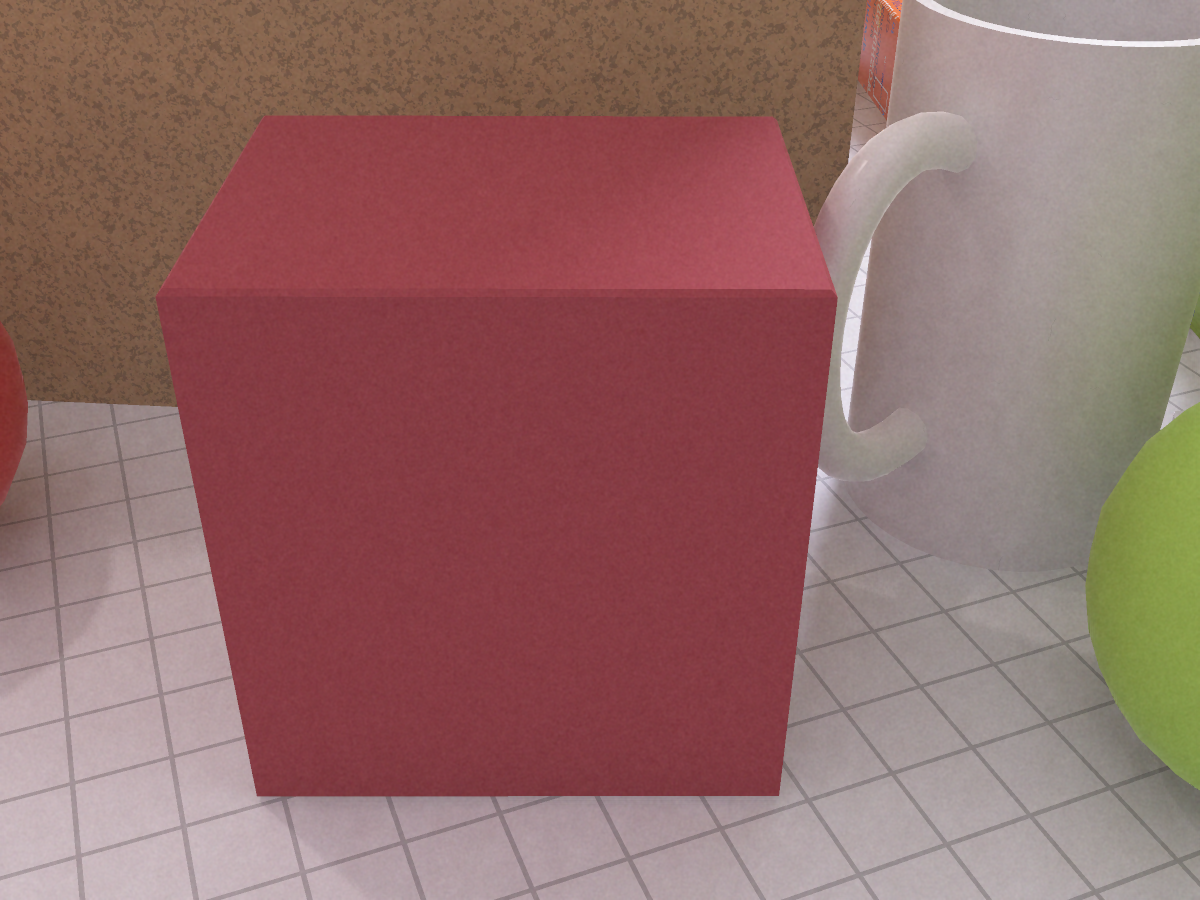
| foreground pick, the mug located at <1016, 271> vs the box located at <506, 449> | the box |
| the mug located at <1016, 271> to the spot at pixel <169, 335> straight line | 150 millimeters |
| depth at the spot at pixel <293, 405> | 180 millimeters |
| the spot at pixel <215, 616> to the box located at <506, 449> dist | 106 millimeters |
